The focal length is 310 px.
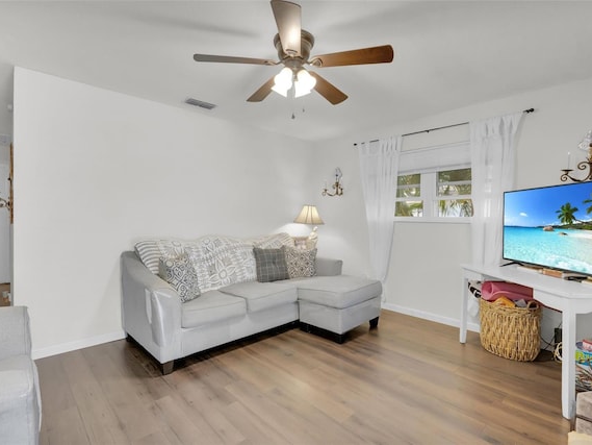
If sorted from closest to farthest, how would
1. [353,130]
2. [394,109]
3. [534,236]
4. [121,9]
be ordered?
[121,9] < [534,236] < [394,109] < [353,130]

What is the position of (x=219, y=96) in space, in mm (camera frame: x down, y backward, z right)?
(-1261, -3049, -773)

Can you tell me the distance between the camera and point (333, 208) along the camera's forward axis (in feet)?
15.3

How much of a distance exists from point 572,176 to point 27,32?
171 inches

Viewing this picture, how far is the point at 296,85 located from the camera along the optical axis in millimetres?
2074

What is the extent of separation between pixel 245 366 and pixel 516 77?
3.32 meters

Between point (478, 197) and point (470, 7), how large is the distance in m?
1.90

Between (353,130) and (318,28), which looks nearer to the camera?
(318,28)

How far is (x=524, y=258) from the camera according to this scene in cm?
265

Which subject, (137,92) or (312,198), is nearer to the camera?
(137,92)

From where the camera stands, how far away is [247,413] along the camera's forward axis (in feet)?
6.13

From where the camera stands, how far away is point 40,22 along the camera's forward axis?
6.29 feet

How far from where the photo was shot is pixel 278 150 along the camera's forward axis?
14.7 ft

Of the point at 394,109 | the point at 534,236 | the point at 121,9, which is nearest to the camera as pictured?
the point at 121,9

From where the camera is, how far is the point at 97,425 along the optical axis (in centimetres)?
174

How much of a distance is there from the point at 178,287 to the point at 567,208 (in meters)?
3.10

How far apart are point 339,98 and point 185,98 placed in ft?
5.61

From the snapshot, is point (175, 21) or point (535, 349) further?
point (535, 349)

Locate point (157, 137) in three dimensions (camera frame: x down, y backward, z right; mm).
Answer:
(-915, -3260, -1487)

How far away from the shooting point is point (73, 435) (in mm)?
1665

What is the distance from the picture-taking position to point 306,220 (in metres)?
4.43

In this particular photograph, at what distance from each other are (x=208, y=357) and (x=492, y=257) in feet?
9.42

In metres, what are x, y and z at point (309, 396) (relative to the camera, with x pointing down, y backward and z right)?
(1.17, -2.05, 0.09)
